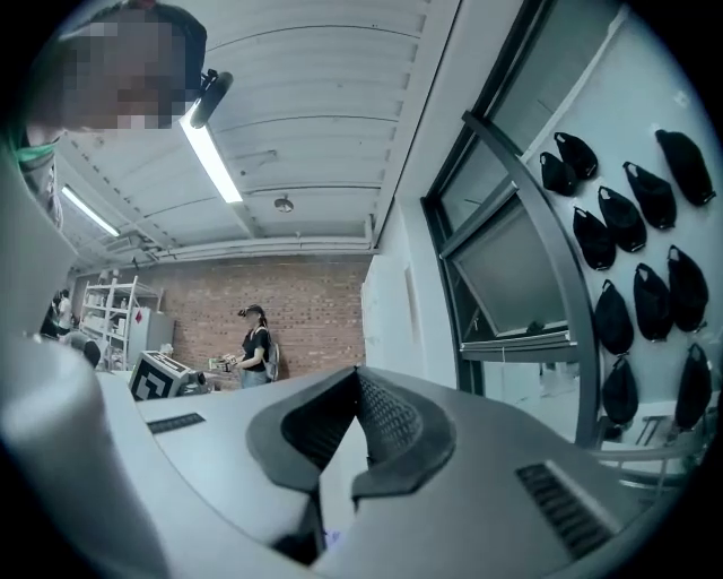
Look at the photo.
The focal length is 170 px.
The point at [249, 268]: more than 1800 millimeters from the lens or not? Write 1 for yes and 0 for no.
1
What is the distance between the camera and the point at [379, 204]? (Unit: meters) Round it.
2.10 meters
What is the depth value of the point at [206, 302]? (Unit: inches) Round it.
85 inches
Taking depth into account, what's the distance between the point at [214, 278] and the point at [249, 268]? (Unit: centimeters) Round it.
66 centimeters
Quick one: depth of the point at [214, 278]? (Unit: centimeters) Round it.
230 centimeters
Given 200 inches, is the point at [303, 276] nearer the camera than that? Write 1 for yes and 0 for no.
1
